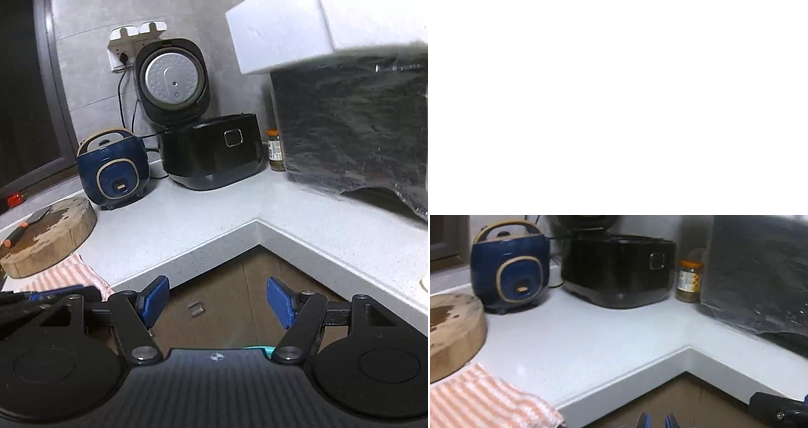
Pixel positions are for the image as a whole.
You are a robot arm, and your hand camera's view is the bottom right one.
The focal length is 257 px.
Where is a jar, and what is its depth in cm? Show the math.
Position in the image: (689, 280)
Endpoints: (685, 302), (691, 259)
Apparent size = sqrt((691 - 685)**2 + (302 - 259)**2) = 43 px
Real size ~ 11.9 cm
Distance = focal length * real size / apparent size = 257 * 11.9 / 43 = 71.1 cm
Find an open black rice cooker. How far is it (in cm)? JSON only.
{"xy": [617, 269], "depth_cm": 56.0}
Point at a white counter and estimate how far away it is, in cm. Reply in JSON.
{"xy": [593, 349], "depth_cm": 45.0}
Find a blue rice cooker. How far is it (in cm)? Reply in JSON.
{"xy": [511, 266], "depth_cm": 49.5}
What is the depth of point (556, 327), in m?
0.516
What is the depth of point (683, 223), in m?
0.713
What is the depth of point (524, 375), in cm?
36.1
